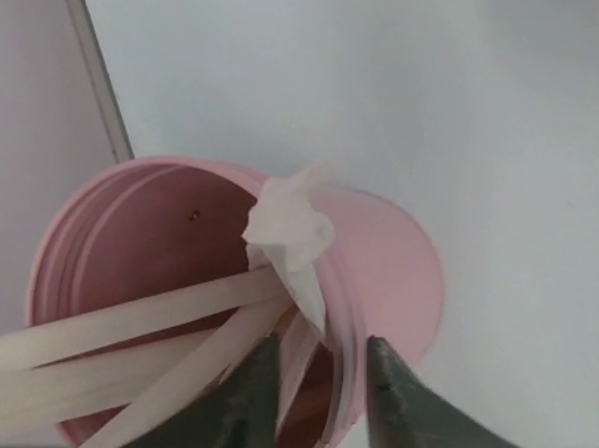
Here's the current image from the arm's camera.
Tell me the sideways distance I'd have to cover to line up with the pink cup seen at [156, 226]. left by 5.9 cm
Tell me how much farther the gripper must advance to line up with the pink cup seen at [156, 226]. 6.5 cm
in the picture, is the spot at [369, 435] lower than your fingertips yes
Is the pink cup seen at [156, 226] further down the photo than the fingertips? no
